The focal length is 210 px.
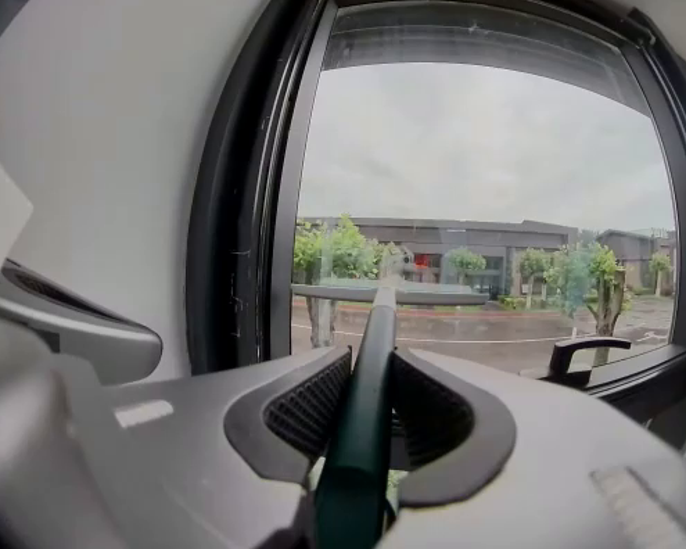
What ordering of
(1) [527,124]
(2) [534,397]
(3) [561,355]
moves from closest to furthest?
(2) [534,397]
(3) [561,355]
(1) [527,124]

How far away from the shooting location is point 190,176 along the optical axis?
209 millimetres

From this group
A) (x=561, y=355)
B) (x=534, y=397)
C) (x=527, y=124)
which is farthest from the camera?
(x=527, y=124)

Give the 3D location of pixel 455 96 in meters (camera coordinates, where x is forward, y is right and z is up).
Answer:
(0.269, 0.201, 0.333)

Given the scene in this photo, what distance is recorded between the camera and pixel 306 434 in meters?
0.07

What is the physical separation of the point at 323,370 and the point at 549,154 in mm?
481

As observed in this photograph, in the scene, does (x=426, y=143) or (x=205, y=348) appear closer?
(x=205, y=348)

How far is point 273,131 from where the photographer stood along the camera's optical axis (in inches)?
8.78

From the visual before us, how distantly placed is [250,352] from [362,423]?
0.661 feet

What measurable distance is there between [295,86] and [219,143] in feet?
0.47

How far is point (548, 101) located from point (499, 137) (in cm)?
17.8

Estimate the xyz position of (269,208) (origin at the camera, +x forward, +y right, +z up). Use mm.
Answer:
(242, -90, 77)

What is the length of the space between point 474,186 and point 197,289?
0.41 m

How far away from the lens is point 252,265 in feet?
0.76

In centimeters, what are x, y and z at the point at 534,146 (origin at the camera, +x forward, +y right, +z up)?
(23.7, 34.3, 22.8)

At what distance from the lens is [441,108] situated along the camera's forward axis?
10.98 inches

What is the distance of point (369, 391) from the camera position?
0.09 metres

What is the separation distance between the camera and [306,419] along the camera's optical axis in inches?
2.97

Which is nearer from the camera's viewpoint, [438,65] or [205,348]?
[205,348]

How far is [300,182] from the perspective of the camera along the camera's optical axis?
290 mm

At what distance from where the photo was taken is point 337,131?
0.33 metres

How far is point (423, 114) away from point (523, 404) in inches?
16.48
